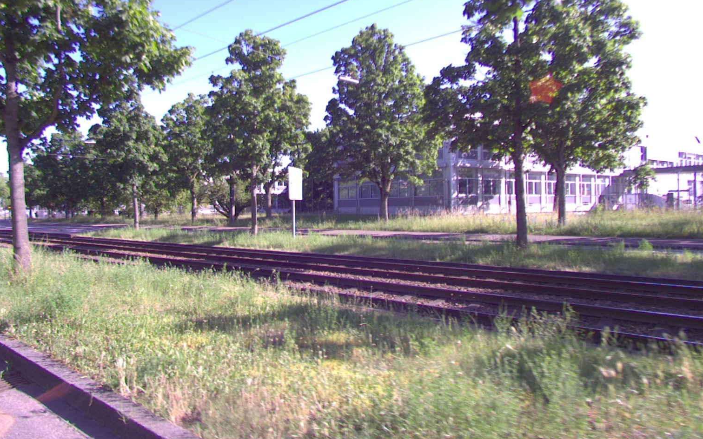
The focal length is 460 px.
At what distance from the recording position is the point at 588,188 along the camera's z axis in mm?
56925

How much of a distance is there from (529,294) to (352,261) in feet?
22.4

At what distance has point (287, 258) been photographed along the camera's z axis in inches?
622

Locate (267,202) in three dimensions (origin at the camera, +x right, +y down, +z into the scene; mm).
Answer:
(-9711, -1844, 52706)

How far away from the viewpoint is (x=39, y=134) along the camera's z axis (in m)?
8.31

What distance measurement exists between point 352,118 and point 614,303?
94.3 ft

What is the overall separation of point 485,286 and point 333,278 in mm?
3287

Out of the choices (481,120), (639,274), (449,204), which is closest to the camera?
(639,274)

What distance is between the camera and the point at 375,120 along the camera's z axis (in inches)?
1260

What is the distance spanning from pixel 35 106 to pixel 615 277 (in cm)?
1264

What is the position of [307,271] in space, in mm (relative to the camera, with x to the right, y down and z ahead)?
(-1213, 1361, 12506)

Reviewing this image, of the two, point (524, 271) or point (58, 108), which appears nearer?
point (58, 108)

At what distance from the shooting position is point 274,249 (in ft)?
59.9

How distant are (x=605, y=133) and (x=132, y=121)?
88.1 ft

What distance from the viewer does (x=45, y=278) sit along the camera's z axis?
7475 mm

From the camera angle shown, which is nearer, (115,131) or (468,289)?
(468,289)

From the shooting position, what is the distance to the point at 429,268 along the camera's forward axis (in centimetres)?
1252

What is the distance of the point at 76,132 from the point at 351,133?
2237cm

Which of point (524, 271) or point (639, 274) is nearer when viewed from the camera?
point (639, 274)

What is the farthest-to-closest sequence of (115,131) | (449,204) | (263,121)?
1. (449,204)
2. (115,131)
3. (263,121)

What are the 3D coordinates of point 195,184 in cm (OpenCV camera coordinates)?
(-1779, -394, 5177)

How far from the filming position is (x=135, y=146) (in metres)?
27.6

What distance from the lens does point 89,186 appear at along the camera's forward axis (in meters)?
64.1
